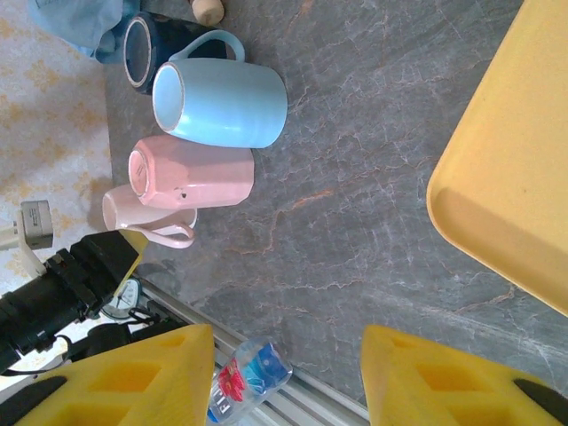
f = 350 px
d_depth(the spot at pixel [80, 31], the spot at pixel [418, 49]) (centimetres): 28
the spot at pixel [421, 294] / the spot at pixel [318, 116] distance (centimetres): 17
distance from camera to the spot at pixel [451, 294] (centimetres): 24
